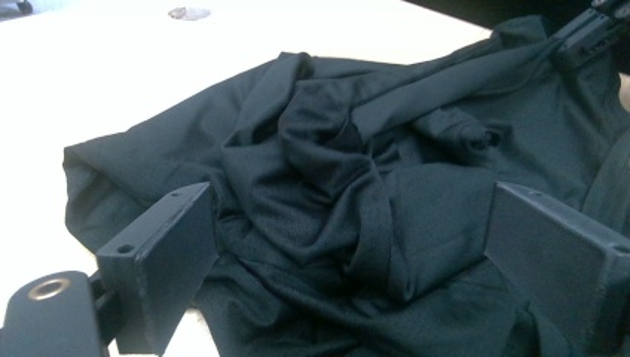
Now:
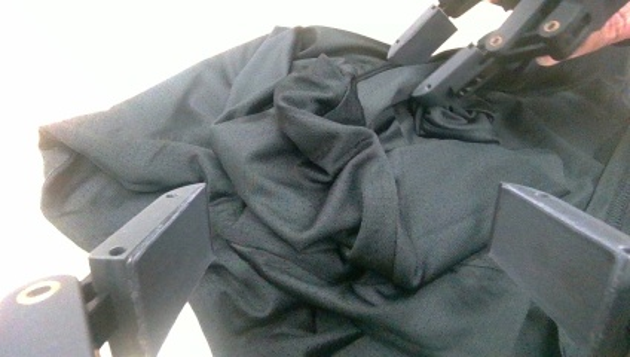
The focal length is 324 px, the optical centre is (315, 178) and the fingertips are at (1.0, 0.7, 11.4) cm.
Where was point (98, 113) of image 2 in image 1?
[118, 134]
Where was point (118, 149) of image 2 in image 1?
[136, 168]
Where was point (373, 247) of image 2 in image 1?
[369, 264]
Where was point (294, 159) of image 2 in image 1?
[298, 182]
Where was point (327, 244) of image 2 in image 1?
[327, 260]
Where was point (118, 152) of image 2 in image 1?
[136, 171]
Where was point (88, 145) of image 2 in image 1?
[108, 164]
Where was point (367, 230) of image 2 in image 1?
[364, 248]
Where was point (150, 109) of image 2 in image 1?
[165, 131]
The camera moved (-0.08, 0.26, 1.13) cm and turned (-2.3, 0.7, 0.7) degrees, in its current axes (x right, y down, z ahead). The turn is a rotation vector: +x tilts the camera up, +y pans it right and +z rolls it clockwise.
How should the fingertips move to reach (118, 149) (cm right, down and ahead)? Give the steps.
Same point in image 1: (136, 168)
Lens distortion: small, but the parallax is too slight for a reliable depth
Depth by eye: about 16.8 cm
Right of the camera = (x - centre x) * depth / focal length = (118 - 315) * 16.8 / 324 = -10.2 cm
Down from the camera = (y - centre y) * depth / focal length = (149 - 178) * 16.8 / 324 = -1.5 cm
Offset = (right, down, depth) - fingertips = (-10.2, -1.5, 16.8) - (1.0, 0.7, 11.4) = (-11.2, -2.2, 5.4) cm
If I closed now, would that point be between the fingertips? no
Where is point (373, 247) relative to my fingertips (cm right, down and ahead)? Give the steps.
Same point in image 1: (369, 264)
Lens distortion: small
Without the rotation = (369, 264) rotated by (2.3, -0.7, -0.7) degrees = (365, 249)
Disparity in x = 365 - 373 = -8 px, too small to triangulate
Depth by eye: about 11.0 cm
Right of the camera = (x - centre x) * depth / focal length = (373 - 315) * 11.0 / 324 = 2.0 cm
Down from the camera = (y - centre y) * depth / focal length = (247 - 178) * 11.0 / 324 = 2.3 cm
Offset = (right, down, depth) - fingertips = (2.0, 2.3, 11.0) - (1.0, 0.7, 11.4) = (1.0, 1.6, -0.4) cm
If I closed now, would that point be between the fingertips? maybe
